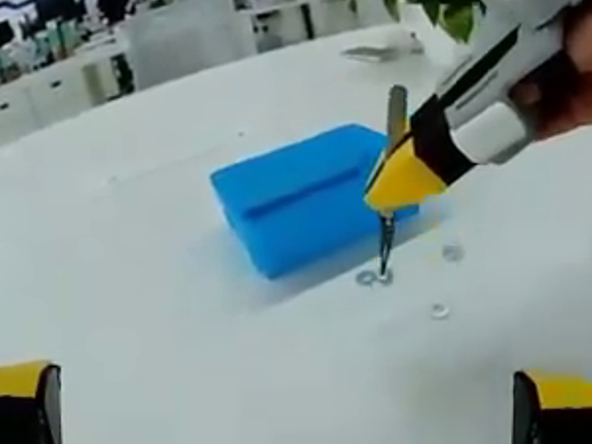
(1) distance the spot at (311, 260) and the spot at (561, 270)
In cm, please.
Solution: roughly 20.3 cm
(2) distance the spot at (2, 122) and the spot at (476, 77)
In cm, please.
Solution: roughly 279.5 cm
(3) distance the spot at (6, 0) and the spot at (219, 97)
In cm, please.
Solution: roughly 538.7 cm
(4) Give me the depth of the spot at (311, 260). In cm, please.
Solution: roughly 34.1 cm
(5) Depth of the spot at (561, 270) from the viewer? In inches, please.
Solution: roughly 10.8 in
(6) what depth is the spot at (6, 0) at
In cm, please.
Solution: roughly 387.2 cm
